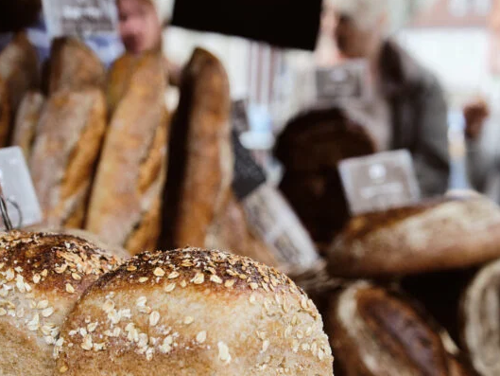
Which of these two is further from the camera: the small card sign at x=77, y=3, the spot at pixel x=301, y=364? The small card sign at x=77, y=3.
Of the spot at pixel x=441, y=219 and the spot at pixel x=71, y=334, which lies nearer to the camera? The spot at pixel x=71, y=334.
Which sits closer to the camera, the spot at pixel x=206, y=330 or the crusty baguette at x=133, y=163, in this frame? The spot at pixel x=206, y=330.
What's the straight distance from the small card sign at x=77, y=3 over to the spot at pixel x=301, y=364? Roughly 0.81 meters.
